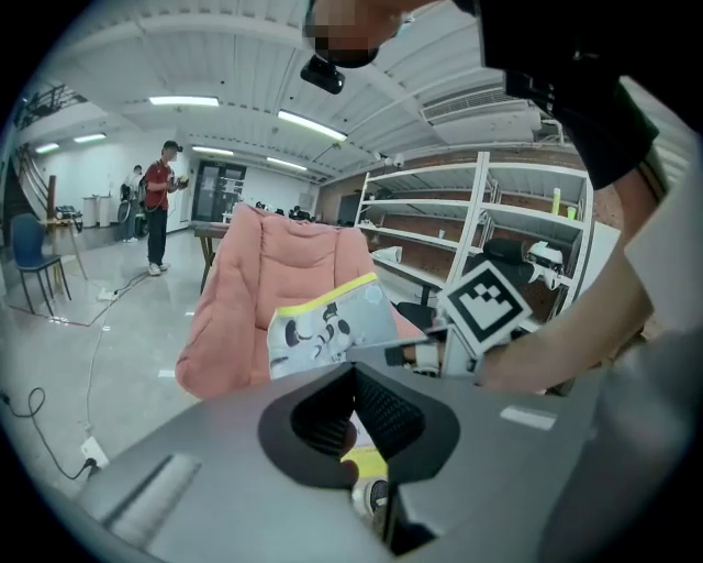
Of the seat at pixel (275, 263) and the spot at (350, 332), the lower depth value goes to the spot at (350, 332).
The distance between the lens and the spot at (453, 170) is 150.0 cm.
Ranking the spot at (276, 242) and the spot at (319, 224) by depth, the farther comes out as the spot at (319, 224).
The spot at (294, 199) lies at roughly 568.6 cm from the camera.
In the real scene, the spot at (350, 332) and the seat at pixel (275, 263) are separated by 58.7 cm, point to point.
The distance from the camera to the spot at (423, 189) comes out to 243.0 cm.
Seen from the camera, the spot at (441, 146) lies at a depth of 199.1 cm.
